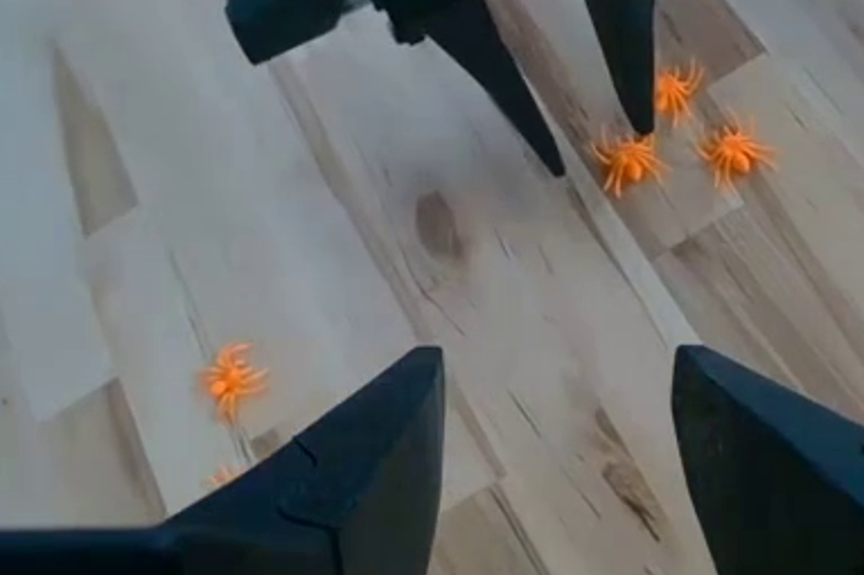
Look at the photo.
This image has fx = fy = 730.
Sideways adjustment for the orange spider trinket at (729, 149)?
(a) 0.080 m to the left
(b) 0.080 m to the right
b
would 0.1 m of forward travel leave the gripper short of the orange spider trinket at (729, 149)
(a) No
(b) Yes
b
